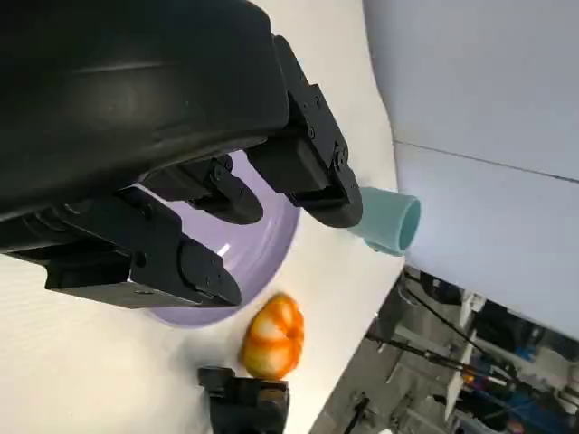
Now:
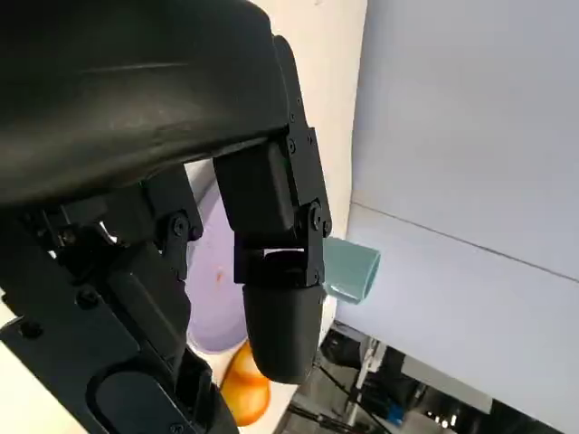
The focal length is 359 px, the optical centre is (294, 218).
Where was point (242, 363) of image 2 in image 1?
[260, 327]
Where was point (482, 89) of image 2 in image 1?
out of view
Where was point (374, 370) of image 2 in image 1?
[478, 309]
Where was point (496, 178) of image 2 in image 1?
[561, 86]
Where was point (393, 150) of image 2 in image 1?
[424, 74]
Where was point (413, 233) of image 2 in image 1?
[469, 169]
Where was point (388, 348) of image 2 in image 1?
hidden
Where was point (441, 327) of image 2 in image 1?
[523, 272]
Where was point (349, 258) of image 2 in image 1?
[379, 208]
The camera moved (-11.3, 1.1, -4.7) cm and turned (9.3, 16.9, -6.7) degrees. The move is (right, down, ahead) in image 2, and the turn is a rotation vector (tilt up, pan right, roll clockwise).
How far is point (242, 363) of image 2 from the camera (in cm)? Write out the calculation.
Same point in image 1: (260, 327)
Lens distortion: small
With the camera's turn undone = (260, 327) rotated by (-9.3, -16.9, 6.7) degrees = (121, 395)
Parallax in x = 121 - 242 = -121 px
Pixels from centre = 121 - 294 = -173 px
Depth = (focal length * move right - pixels from centre * move ahead) / parallax = (359 * (-11.3) - (-173) * (-4.7)) / (-121) = (-4056.7 - 813.1) / (-121) = -4869.8 / (-121) = 40.2 cm
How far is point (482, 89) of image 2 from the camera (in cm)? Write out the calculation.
Same point in image 1: out of view, so can't triangulate
Estimated depth: about 44.0 cm
